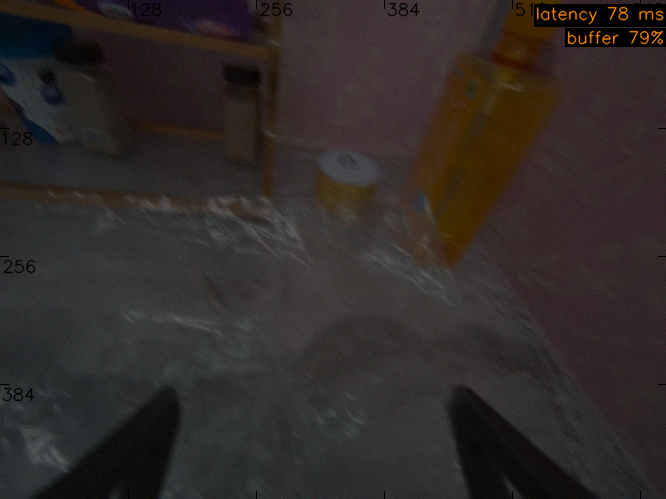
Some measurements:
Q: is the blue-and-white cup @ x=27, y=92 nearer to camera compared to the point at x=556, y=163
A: Yes
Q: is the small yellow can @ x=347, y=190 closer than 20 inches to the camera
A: Yes
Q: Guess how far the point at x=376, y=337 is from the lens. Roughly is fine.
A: Close to 10 inches.
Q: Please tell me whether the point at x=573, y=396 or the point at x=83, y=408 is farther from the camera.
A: The point at x=573, y=396, by depth.
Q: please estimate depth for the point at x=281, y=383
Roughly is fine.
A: 8 inches or so.
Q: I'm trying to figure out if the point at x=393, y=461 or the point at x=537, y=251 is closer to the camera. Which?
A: It's the point at x=393, y=461.
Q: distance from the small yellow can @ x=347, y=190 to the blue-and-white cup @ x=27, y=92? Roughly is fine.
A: About 14 inches apart.
